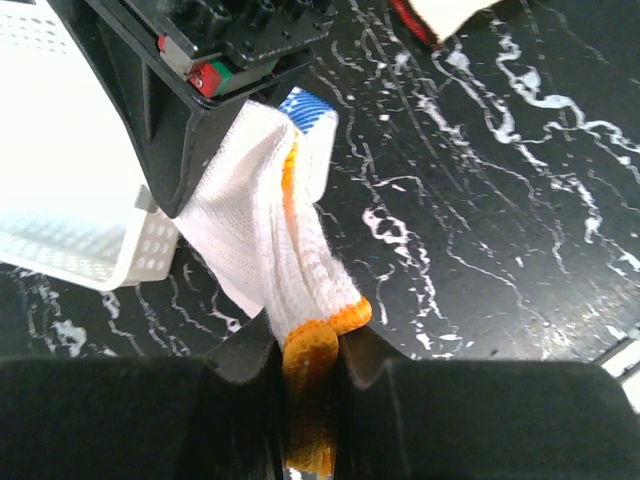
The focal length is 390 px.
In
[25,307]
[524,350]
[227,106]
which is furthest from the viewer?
[25,307]

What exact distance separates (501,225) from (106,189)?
366mm

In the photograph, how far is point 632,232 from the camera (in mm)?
303

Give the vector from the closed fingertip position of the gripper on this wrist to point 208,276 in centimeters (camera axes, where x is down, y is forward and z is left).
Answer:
(1.2, 21.2, 9.5)

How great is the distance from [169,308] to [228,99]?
0.296 meters

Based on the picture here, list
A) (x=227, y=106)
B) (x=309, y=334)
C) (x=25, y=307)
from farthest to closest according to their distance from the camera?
1. (x=25, y=307)
2. (x=227, y=106)
3. (x=309, y=334)

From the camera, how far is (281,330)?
0.309 ft

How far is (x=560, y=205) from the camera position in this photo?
0.314 metres

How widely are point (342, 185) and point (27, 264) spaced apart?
259mm

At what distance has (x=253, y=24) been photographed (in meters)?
0.106

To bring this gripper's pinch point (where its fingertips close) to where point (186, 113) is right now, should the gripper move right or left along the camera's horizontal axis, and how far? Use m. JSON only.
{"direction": "left", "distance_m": 0.041}

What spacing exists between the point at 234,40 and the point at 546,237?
0.994ft

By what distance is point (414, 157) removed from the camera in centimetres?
33.8

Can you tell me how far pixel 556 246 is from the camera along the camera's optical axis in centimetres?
31.1

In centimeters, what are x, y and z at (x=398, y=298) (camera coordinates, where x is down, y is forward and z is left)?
(4.6, 32.9, -7.2)

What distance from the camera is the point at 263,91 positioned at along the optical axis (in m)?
0.135

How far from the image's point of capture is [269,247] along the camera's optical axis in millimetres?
112

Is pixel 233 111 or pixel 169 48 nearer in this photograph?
pixel 169 48

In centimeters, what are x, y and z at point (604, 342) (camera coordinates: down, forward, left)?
(7.6, 29.9, -22.6)

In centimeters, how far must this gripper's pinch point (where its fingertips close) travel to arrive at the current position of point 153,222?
21.2

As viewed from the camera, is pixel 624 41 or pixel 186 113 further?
pixel 624 41

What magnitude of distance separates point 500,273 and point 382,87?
19.0 centimetres

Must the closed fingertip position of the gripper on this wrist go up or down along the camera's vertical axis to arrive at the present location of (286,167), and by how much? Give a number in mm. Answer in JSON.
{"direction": "up", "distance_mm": 43}

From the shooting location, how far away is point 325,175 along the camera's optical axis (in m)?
0.351

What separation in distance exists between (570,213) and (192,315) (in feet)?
1.095

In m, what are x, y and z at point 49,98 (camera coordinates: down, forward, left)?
(-0.150, 0.401, 0.272)

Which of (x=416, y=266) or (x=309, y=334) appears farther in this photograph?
(x=416, y=266)
